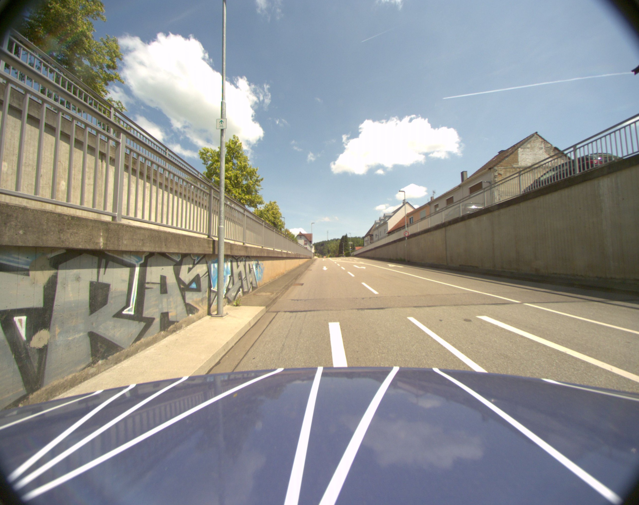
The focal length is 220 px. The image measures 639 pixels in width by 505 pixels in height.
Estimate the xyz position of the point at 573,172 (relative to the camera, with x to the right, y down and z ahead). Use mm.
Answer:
(10139, -3296, 9006)

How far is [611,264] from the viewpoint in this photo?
771 cm

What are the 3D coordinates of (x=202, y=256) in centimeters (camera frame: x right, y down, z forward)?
(-250, 3, 475)

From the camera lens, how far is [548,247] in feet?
32.4

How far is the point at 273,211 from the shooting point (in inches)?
1385

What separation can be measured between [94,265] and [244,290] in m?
5.14

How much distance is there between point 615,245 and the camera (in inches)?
300

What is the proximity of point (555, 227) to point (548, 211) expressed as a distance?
2.47 feet

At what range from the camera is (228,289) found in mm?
6291

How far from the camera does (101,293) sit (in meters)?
2.70

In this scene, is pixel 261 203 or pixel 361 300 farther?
pixel 261 203

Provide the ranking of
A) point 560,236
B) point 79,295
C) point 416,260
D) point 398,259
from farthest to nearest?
point 398,259, point 416,260, point 560,236, point 79,295

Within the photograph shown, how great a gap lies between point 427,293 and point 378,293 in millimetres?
1818

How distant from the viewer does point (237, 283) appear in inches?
273

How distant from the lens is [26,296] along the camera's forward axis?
202 cm

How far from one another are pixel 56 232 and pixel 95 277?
2.23 ft

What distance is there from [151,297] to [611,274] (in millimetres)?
13345

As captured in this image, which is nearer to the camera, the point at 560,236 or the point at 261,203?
the point at 560,236

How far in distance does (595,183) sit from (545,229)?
2.37 m

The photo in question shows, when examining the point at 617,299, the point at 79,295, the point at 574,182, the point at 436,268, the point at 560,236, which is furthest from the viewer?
the point at 436,268

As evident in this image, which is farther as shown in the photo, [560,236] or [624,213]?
[560,236]

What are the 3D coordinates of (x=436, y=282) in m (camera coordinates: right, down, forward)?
(5.69, 1.36, 10.98)

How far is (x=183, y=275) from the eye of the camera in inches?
168
